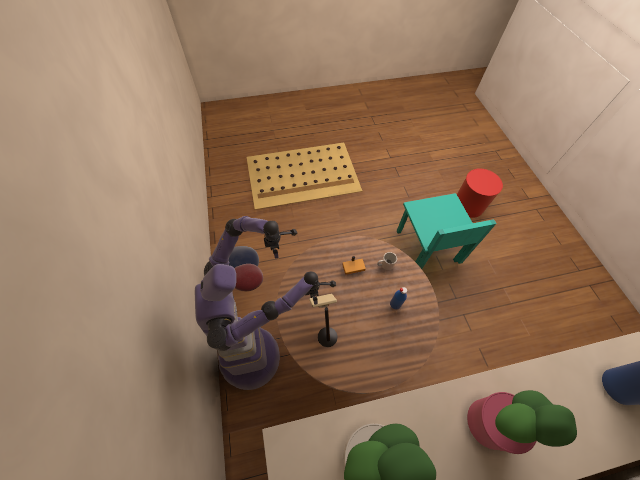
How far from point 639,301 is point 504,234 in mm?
1132

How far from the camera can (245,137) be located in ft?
12.278

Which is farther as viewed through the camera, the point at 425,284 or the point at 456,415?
the point at 425,284

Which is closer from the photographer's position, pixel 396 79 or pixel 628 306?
pixel 628 306

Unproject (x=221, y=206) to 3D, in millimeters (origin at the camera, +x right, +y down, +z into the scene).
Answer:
(-973, -331, 3233)

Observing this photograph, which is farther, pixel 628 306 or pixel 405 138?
pixel 405 138

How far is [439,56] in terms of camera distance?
13.958 feet

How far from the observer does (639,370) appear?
4.661 ft

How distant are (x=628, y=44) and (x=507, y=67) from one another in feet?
4.150

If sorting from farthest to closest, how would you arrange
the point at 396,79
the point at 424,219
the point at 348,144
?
the point at 396,79, the point at 348,144, the point at 424,219

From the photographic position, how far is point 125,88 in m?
1.644

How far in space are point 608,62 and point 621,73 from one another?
0.495 ft

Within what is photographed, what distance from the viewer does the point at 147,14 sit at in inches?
91.64

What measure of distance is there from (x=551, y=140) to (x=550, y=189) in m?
0.490

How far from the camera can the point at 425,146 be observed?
3.722 m

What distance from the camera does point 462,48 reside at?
4232 millimetres

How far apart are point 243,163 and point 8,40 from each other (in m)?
2.679

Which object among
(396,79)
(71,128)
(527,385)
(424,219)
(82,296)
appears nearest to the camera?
(82,296)

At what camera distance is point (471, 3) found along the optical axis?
3.771 metres

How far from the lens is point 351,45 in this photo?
3.869 meters

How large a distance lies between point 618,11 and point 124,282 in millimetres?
3764

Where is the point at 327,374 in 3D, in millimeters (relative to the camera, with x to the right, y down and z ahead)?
(40, 714, 1739)

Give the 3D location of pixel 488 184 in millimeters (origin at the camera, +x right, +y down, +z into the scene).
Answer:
(1531, -504, 2975)
